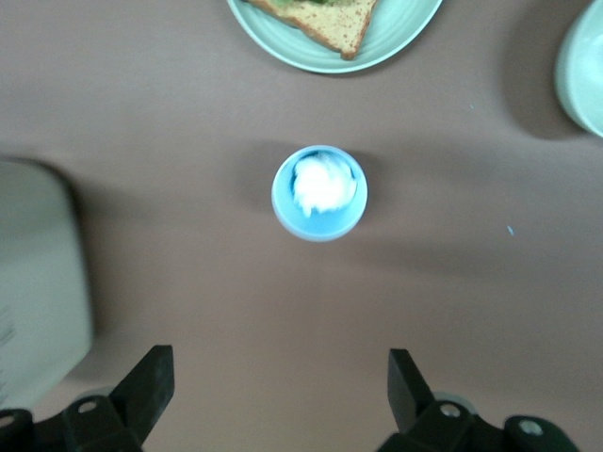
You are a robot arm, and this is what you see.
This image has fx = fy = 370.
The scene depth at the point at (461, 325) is 41.2 centimeters.
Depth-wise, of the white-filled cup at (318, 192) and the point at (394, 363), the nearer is the point at (394, 363).
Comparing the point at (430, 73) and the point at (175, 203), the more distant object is the point at (175, 203).
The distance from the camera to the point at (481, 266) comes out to 39.0 centimeters.
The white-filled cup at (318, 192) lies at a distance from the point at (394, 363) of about 21.7 centimeters.
